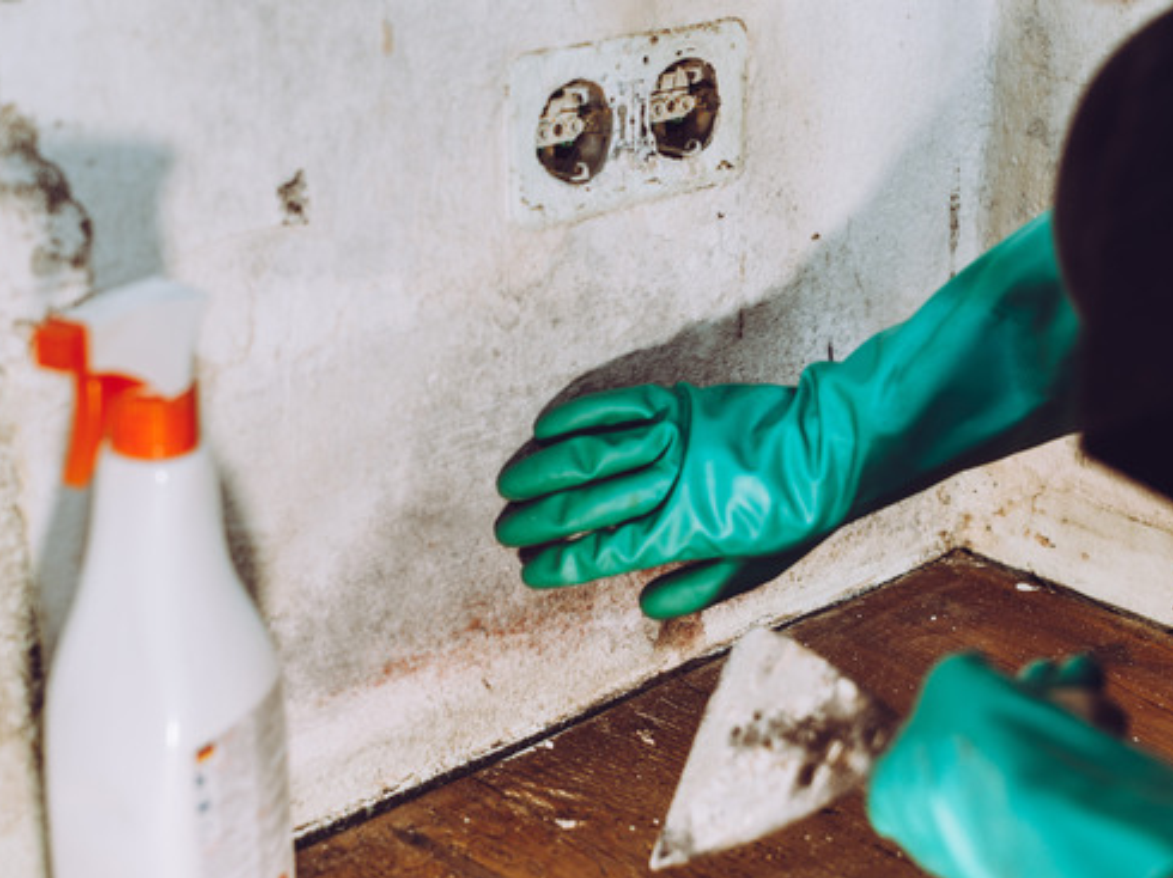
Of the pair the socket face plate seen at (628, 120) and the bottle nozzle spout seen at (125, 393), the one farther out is the socket face plate.
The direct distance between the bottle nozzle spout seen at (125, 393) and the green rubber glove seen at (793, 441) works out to 35.6 cm.
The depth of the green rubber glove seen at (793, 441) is 102.7 cm.
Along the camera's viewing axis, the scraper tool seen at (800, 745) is 90.9 cm out.
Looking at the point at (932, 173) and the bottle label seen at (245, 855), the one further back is the point at (932, 173).
